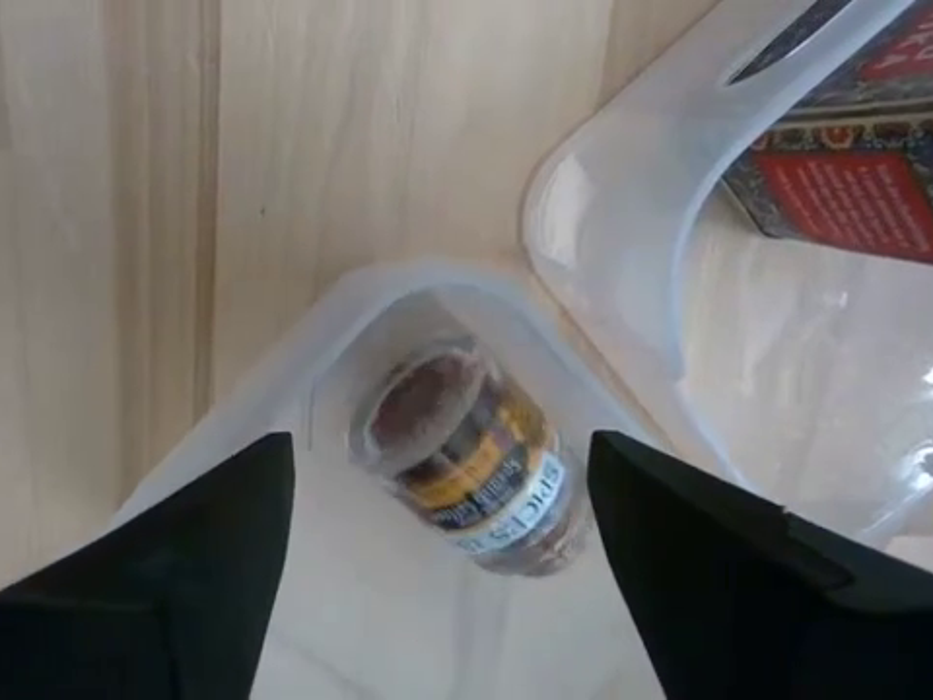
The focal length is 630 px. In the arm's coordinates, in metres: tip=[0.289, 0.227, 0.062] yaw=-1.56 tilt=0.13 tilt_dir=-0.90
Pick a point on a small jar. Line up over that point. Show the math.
Small jar: at (453, 436)
Spot straight below the gripper: (430, 419)
Error right in the image: about 0.004 m
Error up in the image: about -0.002 m
Image right, in the arm's axes = (cos(yaw), sin(yaw)) = (cos(-1.56), sin(-1.56)) = (0.011, -1.000)
Image up, in the arm's axes = (-sin(yaw), cos(yaw)) = (1.000, 0.011)
Move = error right * image right + error up * image up = 0.004 * (0.011, -1.000) + (-0.002) * (1.000, 0.011) = (-0.002, -0.004) m
Target = tip + move = (0.289, 0.227) + (-0.002, -0.004) = (0.287, 0.223) m
Distance to move = sqrt((-0.002)^2 + (-0.004)^2) = 0.004 m
Lined up before moving (within 0.02 m)? 0.004 < 0.02, so yes
